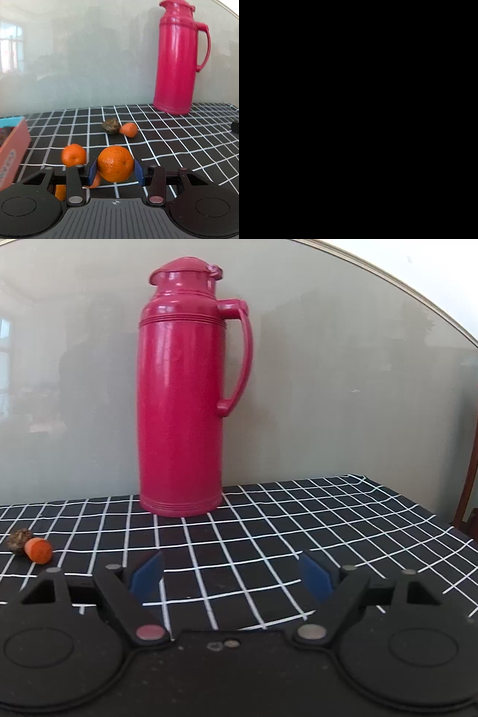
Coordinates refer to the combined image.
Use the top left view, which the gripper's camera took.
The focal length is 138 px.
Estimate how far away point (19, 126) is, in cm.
21.1
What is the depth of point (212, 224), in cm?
3.5
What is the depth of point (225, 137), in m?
0.29
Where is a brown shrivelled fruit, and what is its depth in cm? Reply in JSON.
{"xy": [111, 125], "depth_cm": 29.3}
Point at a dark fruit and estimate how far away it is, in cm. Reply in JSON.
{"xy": [4, 135], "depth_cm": 21.9}
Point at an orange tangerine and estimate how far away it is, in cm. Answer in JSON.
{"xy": [115, 163], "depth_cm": 12.1}
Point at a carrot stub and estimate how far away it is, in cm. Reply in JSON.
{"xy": [129, 129], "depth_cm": 27.9}
